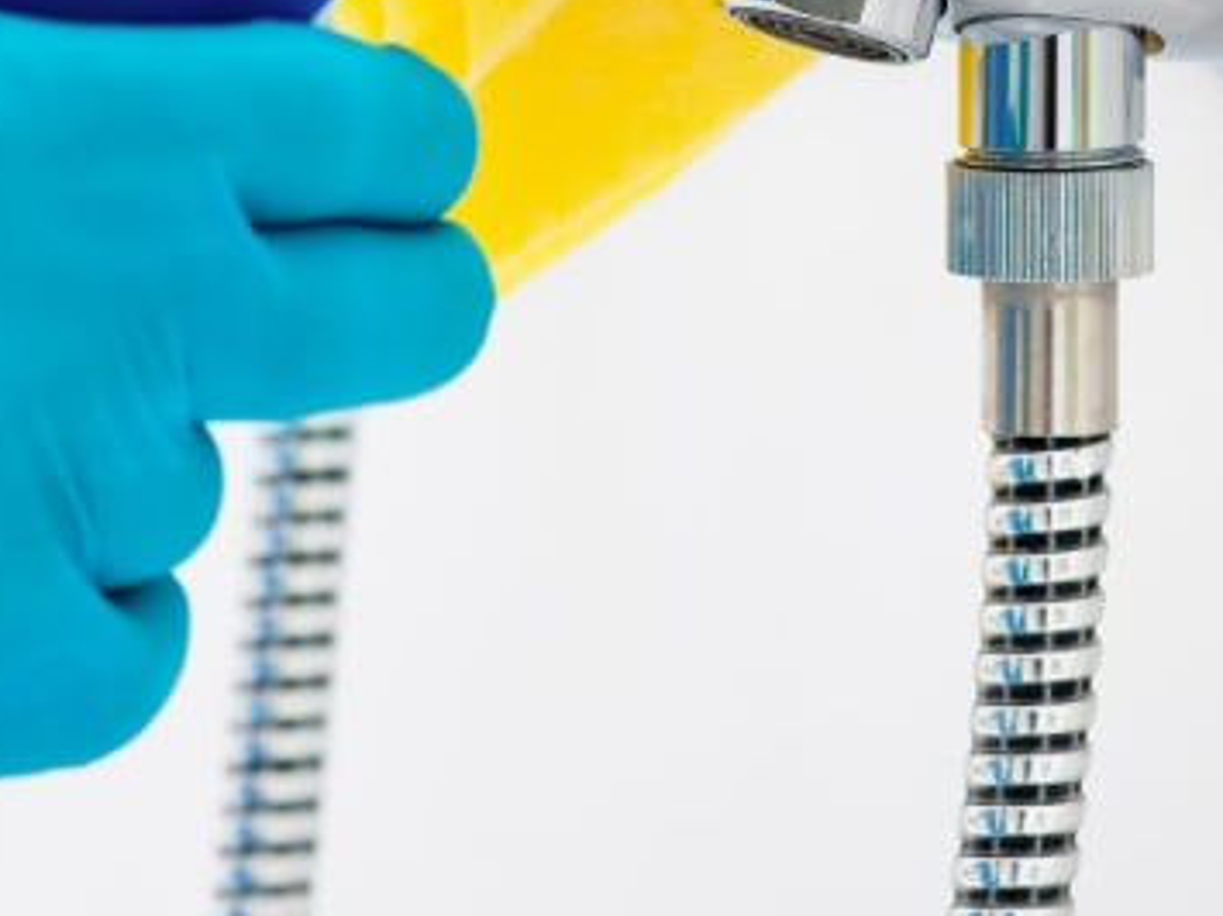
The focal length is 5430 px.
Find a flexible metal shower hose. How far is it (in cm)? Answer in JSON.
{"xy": [291, 673], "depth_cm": 80.2}
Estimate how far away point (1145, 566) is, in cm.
83.3
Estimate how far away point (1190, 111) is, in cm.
82.1
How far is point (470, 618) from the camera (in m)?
0.923
